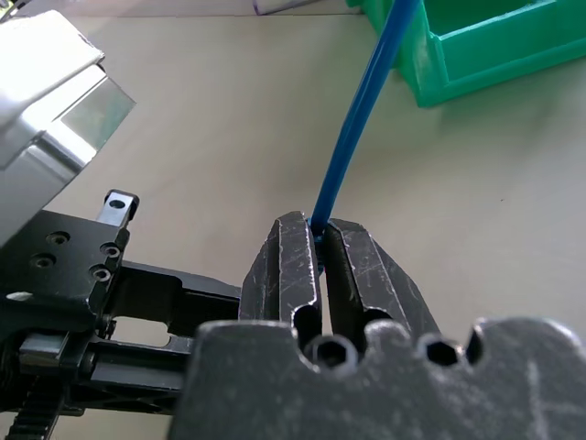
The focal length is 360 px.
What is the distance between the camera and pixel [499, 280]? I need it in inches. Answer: around 5.5 inches
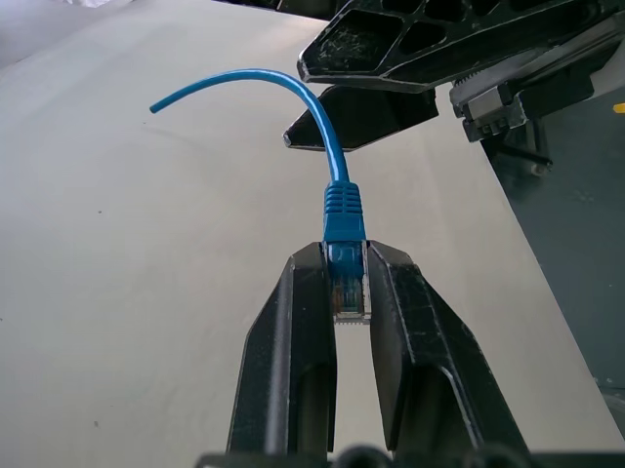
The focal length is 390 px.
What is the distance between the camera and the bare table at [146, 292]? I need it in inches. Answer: around 6.6 inches
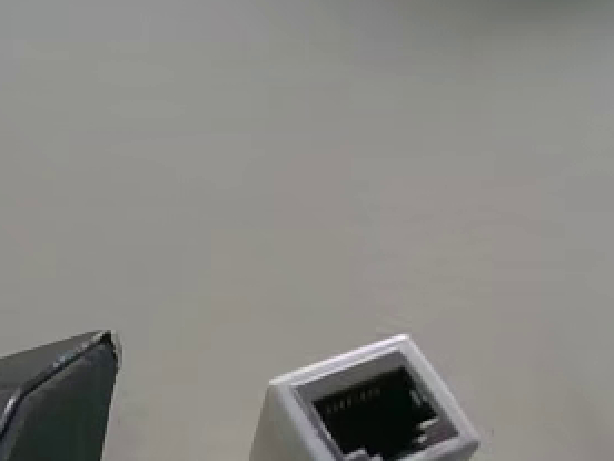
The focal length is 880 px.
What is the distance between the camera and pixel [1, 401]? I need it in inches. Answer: around 3.0 inches
